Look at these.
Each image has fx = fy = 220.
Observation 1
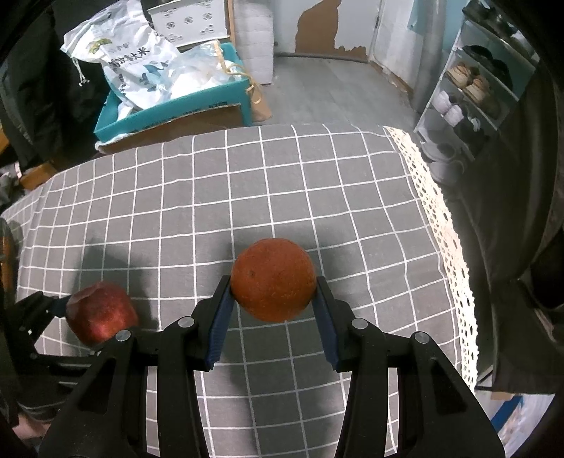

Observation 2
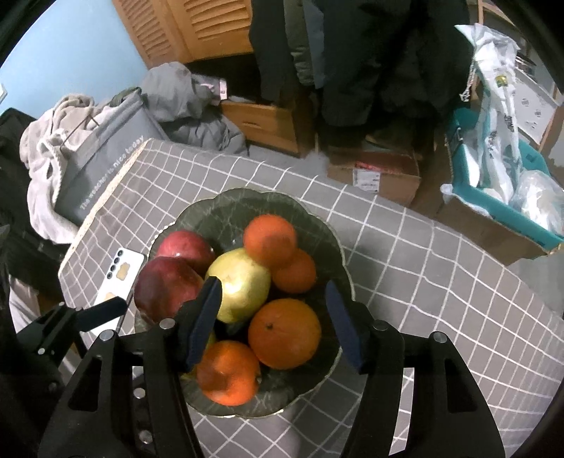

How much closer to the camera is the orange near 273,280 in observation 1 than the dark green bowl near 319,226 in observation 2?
11 cm
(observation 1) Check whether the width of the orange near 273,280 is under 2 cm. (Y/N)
N
